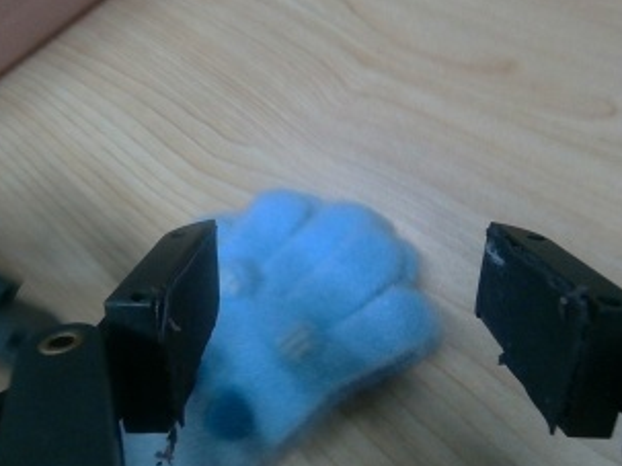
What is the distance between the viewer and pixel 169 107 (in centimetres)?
20.8

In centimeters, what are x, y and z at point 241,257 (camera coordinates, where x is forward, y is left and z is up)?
(13.9, 2.2, -0.8)

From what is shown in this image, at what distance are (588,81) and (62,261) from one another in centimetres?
22.1

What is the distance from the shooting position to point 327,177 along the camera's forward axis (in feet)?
0.574

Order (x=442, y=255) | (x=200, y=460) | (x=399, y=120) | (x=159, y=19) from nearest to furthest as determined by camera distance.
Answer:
(x=200, y=460) < (x=442, y=255) < (x=399, y=120) < (x=159, y=19)

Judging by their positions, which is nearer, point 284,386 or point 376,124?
point 284,386

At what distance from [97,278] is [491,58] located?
7.27 inches

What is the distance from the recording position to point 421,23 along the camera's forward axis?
206 millimetres

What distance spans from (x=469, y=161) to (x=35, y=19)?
237mm

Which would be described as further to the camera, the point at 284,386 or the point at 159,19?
the point at 159,19

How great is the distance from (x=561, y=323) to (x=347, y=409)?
79 mm

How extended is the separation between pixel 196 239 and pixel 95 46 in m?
0.205

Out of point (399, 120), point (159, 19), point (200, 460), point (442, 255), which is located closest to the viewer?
point (200, 460)

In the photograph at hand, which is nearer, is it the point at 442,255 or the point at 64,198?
the point at 442,255

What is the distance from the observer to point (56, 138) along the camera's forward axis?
0.696ft

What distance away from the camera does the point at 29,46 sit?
243 millimetres

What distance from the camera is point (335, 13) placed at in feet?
0.720

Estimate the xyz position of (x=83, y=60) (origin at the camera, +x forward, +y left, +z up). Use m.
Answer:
(0.237, 0.122, 0.093)

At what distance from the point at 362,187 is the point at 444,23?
0.095m

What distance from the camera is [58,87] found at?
0.230 meters

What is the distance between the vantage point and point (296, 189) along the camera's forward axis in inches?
6.86

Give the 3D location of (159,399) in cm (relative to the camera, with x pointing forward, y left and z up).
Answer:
(7.1, 2.4, -2.7)

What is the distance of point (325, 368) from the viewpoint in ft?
0.327
